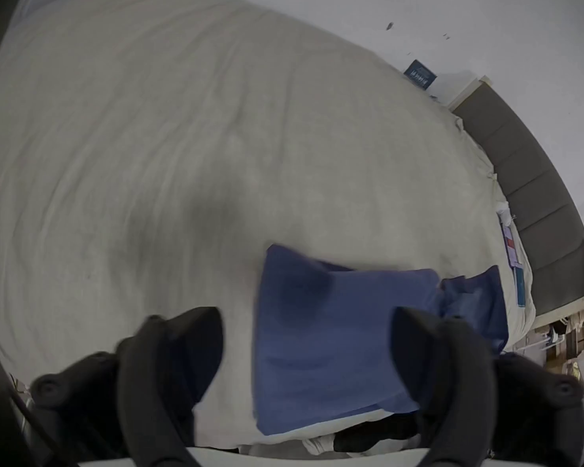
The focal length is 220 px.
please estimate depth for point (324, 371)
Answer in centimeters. 18.2 centimeters.
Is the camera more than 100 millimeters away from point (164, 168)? Yes.
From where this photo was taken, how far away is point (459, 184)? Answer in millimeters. 477 millimeters.
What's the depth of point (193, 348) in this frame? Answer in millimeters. 79 millimeters.
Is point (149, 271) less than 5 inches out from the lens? No.
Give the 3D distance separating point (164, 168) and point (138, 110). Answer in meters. 0.094 meters.
